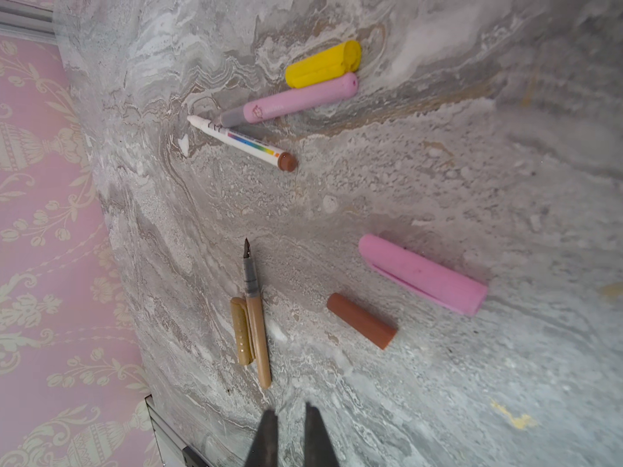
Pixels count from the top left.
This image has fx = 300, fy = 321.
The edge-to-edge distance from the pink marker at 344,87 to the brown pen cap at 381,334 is 97 mm.
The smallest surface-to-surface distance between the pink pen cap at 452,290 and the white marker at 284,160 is 62 mm.
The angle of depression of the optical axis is 47°.
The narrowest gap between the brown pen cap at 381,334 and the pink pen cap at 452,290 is 27 mm.
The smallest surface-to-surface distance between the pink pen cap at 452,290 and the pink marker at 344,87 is 63 mm.
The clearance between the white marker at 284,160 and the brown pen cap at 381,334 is 75 mm.
